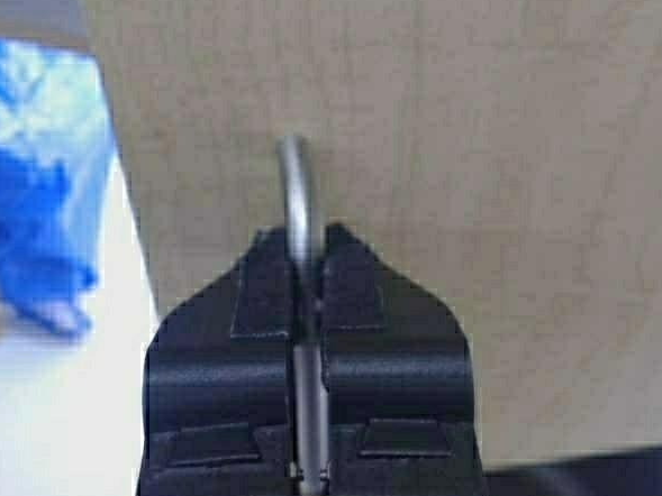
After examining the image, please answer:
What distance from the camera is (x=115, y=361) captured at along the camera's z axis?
659mm

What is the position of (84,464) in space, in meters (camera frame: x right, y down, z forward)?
(-0.196, 0.172, 0.585)

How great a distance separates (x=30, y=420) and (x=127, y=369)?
87mm

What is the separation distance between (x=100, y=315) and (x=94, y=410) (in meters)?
0.11

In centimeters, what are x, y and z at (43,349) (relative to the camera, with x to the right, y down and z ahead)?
(-26.0, 9.2, 66.3)

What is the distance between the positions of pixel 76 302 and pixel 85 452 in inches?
5.97

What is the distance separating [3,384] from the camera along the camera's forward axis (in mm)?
639

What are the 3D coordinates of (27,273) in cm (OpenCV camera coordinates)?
(-26.4, 2.2, 63.6)

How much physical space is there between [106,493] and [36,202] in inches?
9.51

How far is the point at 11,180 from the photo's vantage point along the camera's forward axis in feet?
1.94

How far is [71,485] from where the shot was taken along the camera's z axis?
571 millimetres

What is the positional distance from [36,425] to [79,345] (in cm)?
8.7

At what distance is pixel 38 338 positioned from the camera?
0.67 meters

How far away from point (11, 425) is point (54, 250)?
0.488 feet

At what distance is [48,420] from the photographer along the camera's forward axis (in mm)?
614

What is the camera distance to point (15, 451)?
59.3 centimetres

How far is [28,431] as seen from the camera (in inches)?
23.84

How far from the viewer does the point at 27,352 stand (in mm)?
662
